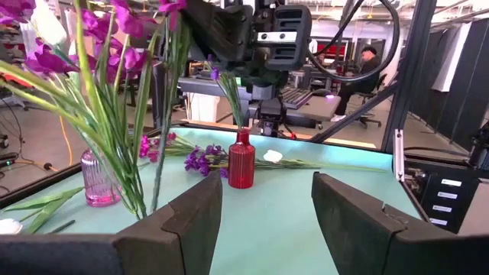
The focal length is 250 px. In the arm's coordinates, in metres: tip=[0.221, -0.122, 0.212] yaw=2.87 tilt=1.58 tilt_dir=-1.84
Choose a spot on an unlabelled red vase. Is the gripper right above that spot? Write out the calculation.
Unlabelled red vase: at (241, 149)
Going straight down, the gripper lands: below the image
Offset right in the image: about -0.006 m
Offset up in the image: about 0.390 m
Image right, in the arm's axes = (cos(yaw), sin(yaw)) = (cos(2.87), sin(2.87)) = (-0.963, 0.268)
Image up, in the arm's axes = (-sin(yaw), cos(yaw)) = (-0.268, -0.963)
Move = offset right * image right + offset up * image up = -0.006 * (-0.963, 0.268) + 0.390 * (-0.268, -0.963) = (-0.099, -0.377) m
Target = tip + move = (0.221, -0.122) + (-0.099, -0.377) = (0.122, -0.499) m
Length of the move = sqrt((-0.099)^2 + (-0.377)^2) = 0.390 m
Lined up (within 0.02 m)? 0.390 >= 0.02, so no
